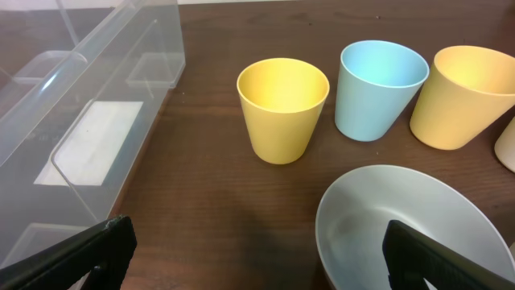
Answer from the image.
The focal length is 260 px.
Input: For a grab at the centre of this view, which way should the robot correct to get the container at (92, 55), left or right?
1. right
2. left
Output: 2.
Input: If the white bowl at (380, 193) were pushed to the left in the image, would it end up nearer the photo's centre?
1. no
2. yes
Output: 2.
